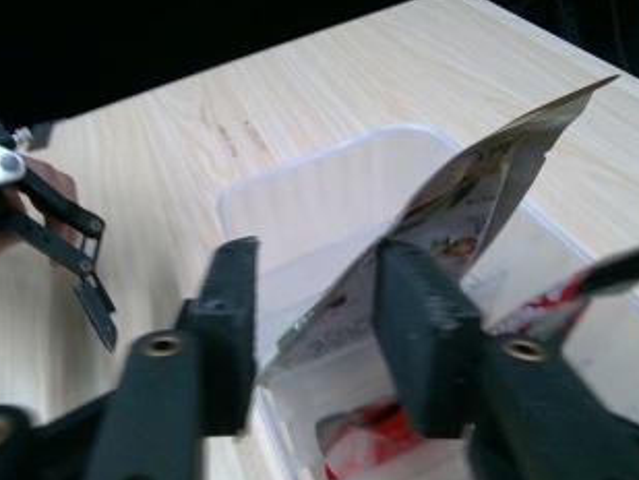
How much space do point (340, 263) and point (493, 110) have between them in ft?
0.784

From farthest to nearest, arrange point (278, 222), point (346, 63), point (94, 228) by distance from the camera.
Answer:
point (346, 63) > point (278, 222) > point (94, 228)

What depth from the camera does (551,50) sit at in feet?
1.492

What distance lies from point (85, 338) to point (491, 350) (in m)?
0.290

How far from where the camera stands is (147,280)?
31.7 centimetres

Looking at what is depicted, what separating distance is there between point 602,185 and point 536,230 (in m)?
0.172

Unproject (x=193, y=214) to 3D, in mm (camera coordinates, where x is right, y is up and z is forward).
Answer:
(-102, 21, 355)

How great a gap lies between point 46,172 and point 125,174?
0.511 ft

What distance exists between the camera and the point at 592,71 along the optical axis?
16.81 inches

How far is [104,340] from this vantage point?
0.225 metres

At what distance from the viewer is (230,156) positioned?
397 mm

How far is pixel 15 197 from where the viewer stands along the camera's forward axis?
21.4 centimetres

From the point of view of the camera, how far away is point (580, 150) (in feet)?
1.200

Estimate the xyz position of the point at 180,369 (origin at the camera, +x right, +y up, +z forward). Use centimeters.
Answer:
(-1.9, -1.8, 6.1)

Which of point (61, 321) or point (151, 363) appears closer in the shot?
point (151, 363)

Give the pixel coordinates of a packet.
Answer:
(443, 234)

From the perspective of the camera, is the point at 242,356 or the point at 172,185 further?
the point at 172,185

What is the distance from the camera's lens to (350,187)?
0.271 meters
